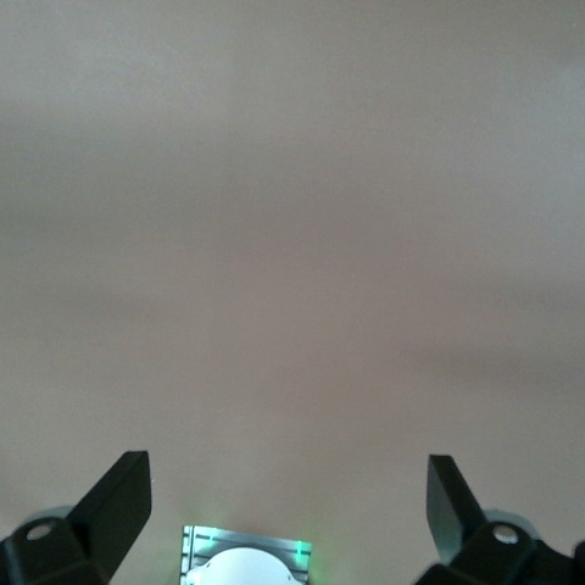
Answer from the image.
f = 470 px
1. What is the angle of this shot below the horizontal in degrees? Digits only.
72
